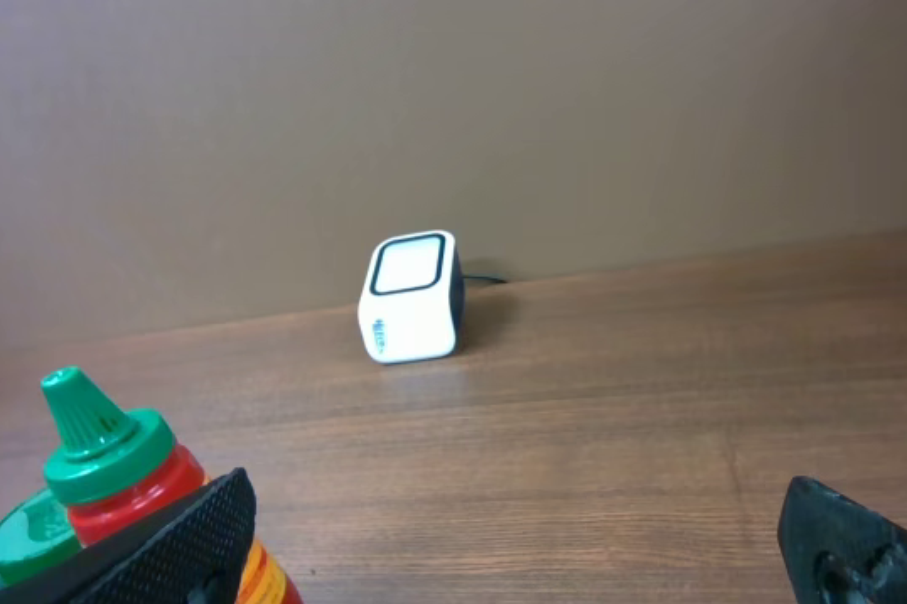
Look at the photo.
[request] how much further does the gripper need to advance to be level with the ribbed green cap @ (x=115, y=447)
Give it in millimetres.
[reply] 77
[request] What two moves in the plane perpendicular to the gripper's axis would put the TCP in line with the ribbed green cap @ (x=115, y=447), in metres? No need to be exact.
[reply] left by 0.14 / down by 0.05
